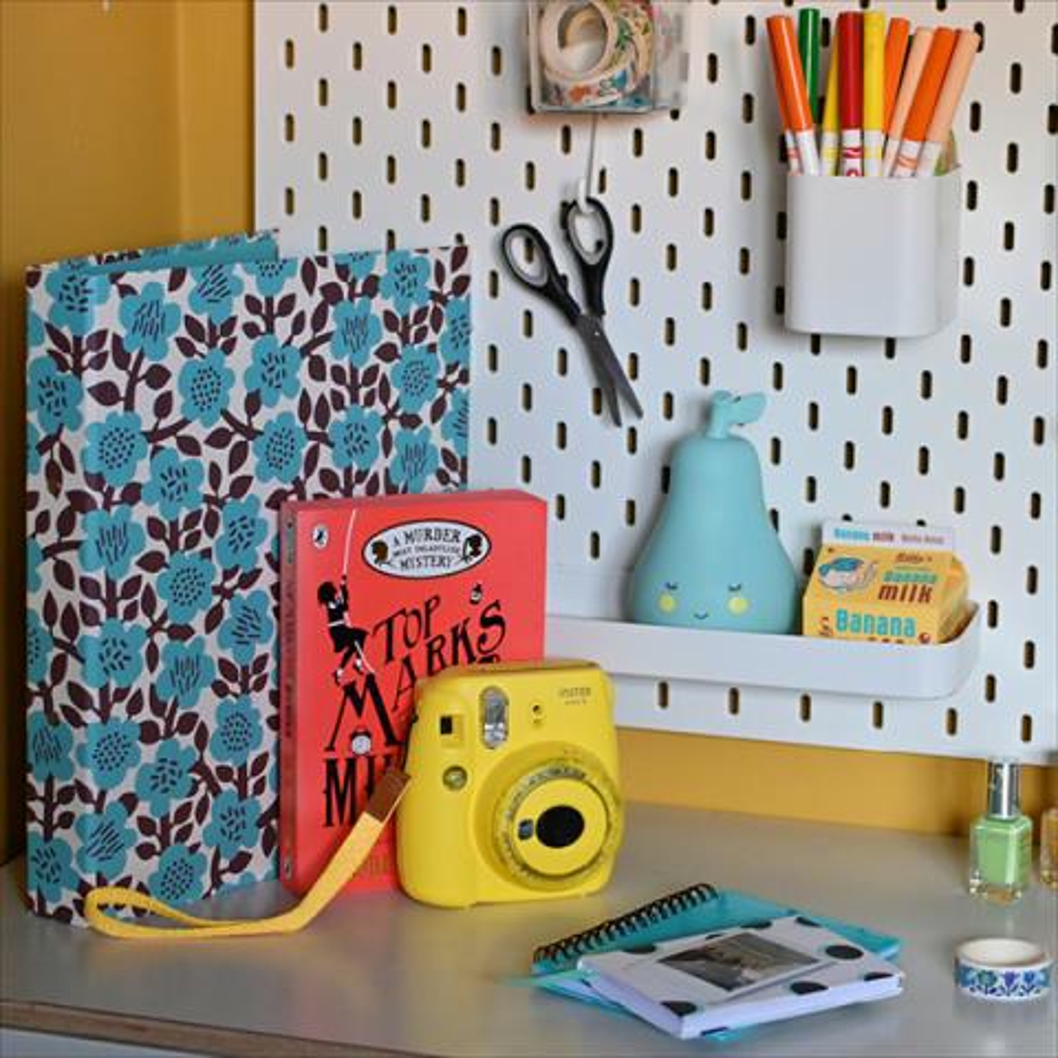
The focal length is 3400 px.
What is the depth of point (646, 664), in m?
1.756
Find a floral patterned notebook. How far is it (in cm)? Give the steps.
Position in the image: (199, 525)
Endpoints: (73, 915), (292, 261)
Span in the image = √((292 − 73)² + (915 − 261)²) = 690 px
Real span ≈ 33.7 cm
Distance from the camera = focal length × real span ÷ span in the image = 3400 × 33.7 ÷ 690 = 166.1 cm
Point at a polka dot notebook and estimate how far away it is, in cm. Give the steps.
Position in the image: (741, 977)
Endpoints: (589, 984), (898, 968)
Span in the image = √((898 − 589)² + (984 − 968)²) = 309 px
Real span ≈ 14.2 cm
Distance from the camera = focal length × real span ÷ span in the image = 3400 × 14.2 ÷ 309 = 156.2 cm
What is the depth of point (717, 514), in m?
1.753
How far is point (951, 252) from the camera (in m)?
1.720
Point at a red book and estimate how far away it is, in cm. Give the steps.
Position in the image: (386, 642)
Endpoints: (281, 876), (466, 492)
Span in the image = √((466 − 281)² + (876 − 492)²) = 426 px
Real span ≈ 21.4 cm
Distance from the camera = focal length × real span ÷ span in the image = 3400 × 21.4 ÷ 426 = 170.8 cm
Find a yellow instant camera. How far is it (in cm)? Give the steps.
Position in the image: (510, 785)
Endpoints: (461, 907), (558, 662)
Span in the image = √((558 − 461)² + (907 − 662)²) = 264 px
Real span ≈ 13.1 cm
Distance from the camera = focal length × real span ÷ span in the image = 3400 × 13.1 ÷ 264 = 168.7 cm
